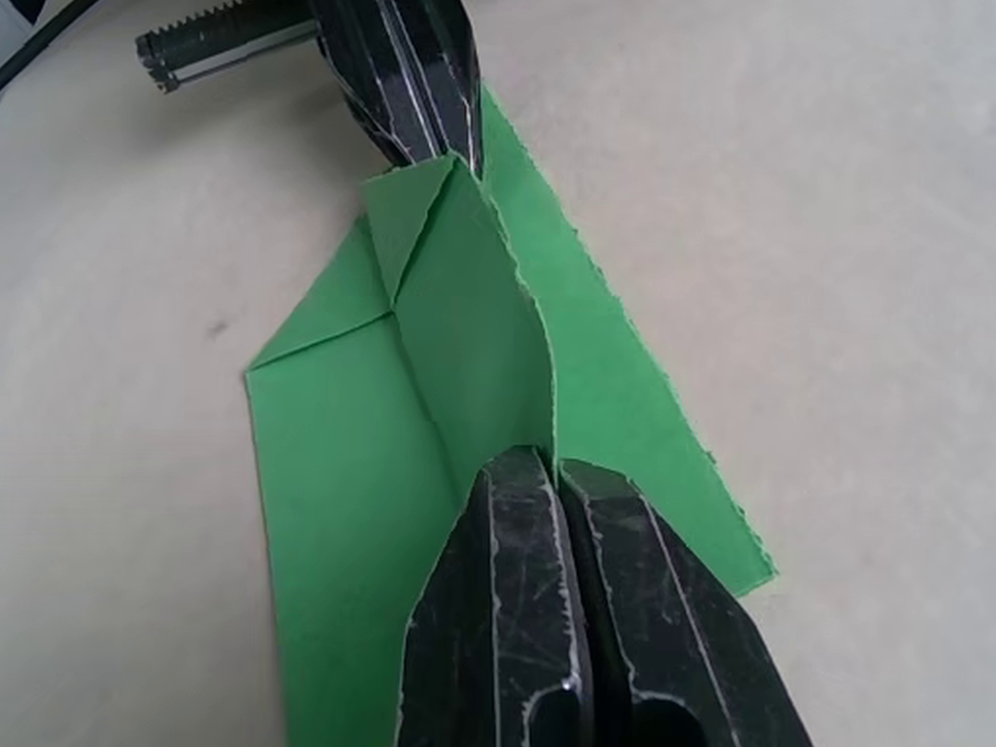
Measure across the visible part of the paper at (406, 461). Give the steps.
Real size ≈ 7.3 cm
Edges: (269, 540), (634, 333)
Apparent size = √((634 − 269)² + (540 − 333)²) = 420 px
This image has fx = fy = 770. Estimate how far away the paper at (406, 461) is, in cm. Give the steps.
Depth = focal length × real size / apparent size = 770 × 7.3 / 420 = 13.4 cm
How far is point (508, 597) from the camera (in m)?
0.064
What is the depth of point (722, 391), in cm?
12.4
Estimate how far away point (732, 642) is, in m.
0.063
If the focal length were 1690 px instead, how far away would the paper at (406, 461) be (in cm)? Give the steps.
Depth = focal length × real size / apparent size = 1690 × 7.3 / 420 = 29.4 cm
